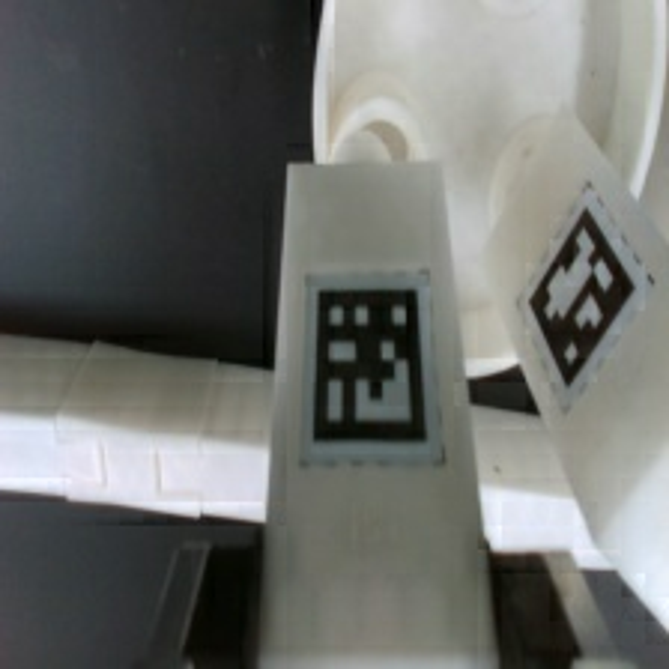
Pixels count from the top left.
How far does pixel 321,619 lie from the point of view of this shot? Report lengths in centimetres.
6.9 cm.
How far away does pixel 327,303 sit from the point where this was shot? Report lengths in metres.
0.087 m.
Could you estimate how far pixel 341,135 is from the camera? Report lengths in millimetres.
156 mm.
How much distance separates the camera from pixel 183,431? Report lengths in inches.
6.8 in.
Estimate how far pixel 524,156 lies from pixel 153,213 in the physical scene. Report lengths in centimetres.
13.5 cm.
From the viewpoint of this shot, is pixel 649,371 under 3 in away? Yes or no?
No.
